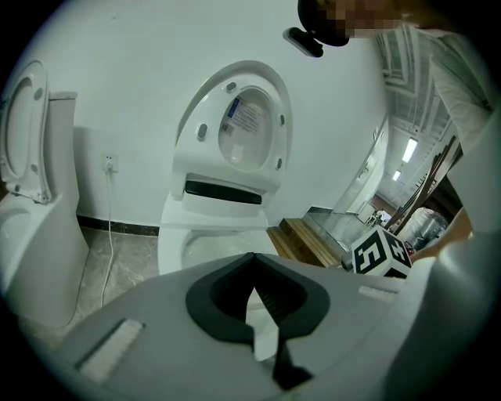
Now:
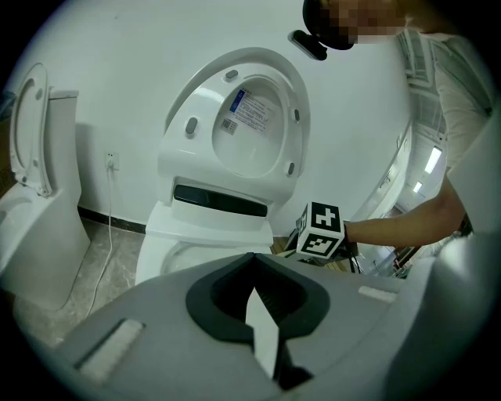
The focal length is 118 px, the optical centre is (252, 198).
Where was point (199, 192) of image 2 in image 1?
[206, 186]
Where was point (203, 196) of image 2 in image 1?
[209, 189]
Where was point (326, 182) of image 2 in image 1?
[309, 173]
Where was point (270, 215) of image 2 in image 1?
[264, 203]
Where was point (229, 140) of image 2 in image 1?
[228, 141]
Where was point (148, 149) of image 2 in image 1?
[148, 150]
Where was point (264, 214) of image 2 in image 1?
[260, 203]
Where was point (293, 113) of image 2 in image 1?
[279, 117]
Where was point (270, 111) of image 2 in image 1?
[260, 116]
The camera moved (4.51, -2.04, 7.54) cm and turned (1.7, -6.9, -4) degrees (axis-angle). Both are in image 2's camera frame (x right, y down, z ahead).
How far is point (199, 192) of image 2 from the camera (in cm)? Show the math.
Same point in image 1: (206, 186)
Lens distortion: small
Without the rotation = (206, 186) rotated by (-1.7, 6.9, 4) degrees = (223, 187)
Shift in x = 223 - 199 = 24 px
Pixels from centre = 223 - 252 = -29 px
Depth = (focal length × move right - pixels from centre × move ahead) / shift = (118 × 4.51 - (-29) × 7.54) / 24 = (532.18 - (-218.66)) / 24 = 750.84 / 24 = 31.3 cm
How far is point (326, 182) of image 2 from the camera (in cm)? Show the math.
Same point in image 1: (309, 173)
Lens distortion: too large to triangulate
Depth ≈ 80.3 cm
